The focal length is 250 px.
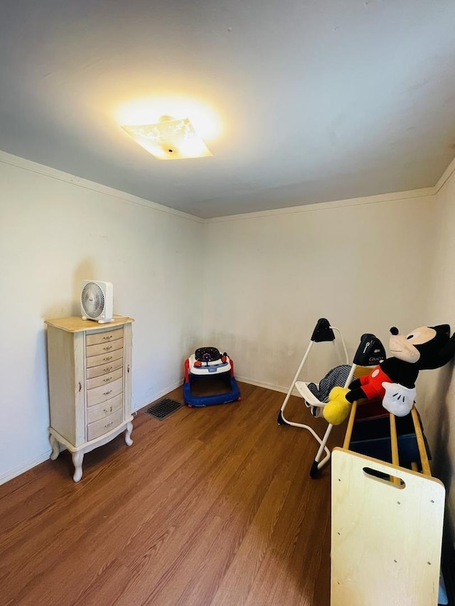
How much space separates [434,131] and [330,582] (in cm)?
232

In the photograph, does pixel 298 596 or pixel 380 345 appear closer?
pixel 298 596

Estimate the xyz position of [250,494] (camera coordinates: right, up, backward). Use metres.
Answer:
(0.16, -1.30, -1.68)

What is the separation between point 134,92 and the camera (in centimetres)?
107

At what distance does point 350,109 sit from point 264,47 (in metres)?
0.54

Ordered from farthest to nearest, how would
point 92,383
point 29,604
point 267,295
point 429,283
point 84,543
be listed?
point 267,295 > point 429,283 > point 92,383 > point 84,543 > point 29,604

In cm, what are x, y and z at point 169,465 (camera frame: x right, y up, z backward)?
(-45, -126, -192)

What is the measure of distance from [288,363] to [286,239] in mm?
1512

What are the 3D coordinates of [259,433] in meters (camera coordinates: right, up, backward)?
(0.30, -1.23, -2.33)

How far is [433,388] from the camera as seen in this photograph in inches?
64.7

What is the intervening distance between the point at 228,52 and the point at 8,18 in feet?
2.26

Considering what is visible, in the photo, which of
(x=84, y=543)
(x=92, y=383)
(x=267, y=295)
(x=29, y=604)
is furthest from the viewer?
(x=267, y=295)

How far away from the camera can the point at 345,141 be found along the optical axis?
1.42 metres

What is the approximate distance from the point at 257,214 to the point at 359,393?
2.35 meters

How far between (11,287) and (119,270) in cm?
86

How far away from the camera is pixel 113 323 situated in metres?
1.90

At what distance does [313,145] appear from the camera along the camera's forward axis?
147 cm

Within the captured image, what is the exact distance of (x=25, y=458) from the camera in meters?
1.84

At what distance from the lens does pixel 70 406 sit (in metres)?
1.75

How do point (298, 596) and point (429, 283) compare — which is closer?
point (298, 596)

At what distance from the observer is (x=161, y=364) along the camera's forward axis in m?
2.95

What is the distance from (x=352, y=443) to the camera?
1321 millimetres
